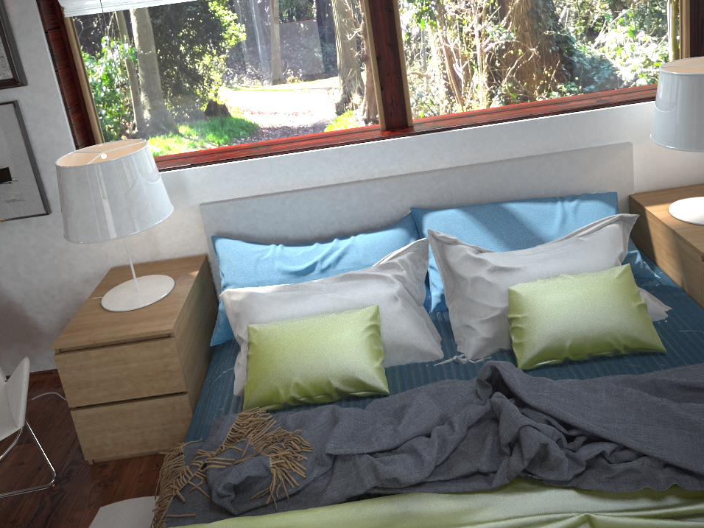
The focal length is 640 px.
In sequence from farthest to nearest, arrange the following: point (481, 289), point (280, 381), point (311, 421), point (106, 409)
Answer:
point (106, 409)
point (481, 289)
point (280, 381)
point (311, 421)

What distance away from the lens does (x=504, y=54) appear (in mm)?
2670

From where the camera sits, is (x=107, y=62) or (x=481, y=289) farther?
(x=107, y=62)

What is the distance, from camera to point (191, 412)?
247 centimetres

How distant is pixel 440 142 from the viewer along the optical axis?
2695mm

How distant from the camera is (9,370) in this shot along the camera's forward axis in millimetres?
3135

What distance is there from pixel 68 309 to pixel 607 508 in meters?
2.36

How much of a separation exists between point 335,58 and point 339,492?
1706mm

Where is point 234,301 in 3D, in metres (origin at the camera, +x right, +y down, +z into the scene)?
(-0.44, 0.14, 2.51)

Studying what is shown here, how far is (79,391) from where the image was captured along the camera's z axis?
2425 mm

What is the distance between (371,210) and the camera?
2.78 meters

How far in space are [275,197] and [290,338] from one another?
76 cm

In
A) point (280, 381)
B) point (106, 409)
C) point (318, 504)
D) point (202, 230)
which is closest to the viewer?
point (318, 504)

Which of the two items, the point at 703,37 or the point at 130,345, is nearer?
the point at 130,345

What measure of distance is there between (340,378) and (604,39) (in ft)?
5.94

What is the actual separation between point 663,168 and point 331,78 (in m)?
1.50

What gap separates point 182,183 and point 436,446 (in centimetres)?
160

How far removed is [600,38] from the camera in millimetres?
2646

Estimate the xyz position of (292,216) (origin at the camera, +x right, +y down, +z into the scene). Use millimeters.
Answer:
(-256, -204, 2790)

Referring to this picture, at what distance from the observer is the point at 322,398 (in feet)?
7.08

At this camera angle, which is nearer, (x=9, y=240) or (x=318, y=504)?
(x=318, y=504)

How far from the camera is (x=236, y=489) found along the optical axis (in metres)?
1.87

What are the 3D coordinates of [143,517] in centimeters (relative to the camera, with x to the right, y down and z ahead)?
(-68, 80, 229)
